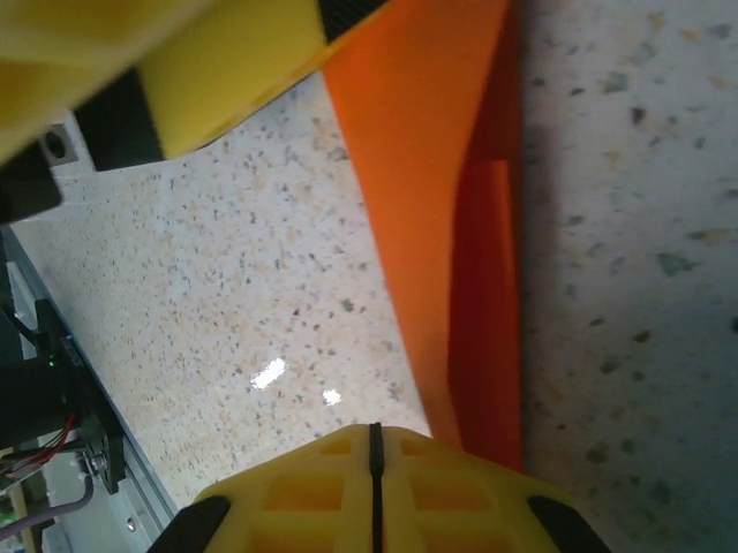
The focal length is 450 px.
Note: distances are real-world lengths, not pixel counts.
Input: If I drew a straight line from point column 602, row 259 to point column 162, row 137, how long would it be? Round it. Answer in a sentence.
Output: The 3D distance between point column 602, row 259 and point column 162, row 137 comes to 9cm.
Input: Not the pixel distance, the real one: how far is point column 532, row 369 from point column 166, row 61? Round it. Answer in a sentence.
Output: The 3D distance between point column 532, row 369 and point column 166, row 61 comes to 9cm.
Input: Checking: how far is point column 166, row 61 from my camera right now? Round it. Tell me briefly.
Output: Point column 166, row 61 is at a depth of 8cm.
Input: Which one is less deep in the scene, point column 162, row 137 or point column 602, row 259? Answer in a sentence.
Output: Between point column 162, row 137 and point column 602, row 259, the one more in the foreground is point column 602, row 259.
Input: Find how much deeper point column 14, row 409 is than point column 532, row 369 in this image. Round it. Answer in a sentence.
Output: The front-to-back separation from point column 532, row 369 back to point column 14, row 409 is 24cm.
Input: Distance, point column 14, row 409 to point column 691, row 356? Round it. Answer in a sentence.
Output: The real-world distance between point column 14, row 409 and point column 691, row 356 is approximately 41cm.
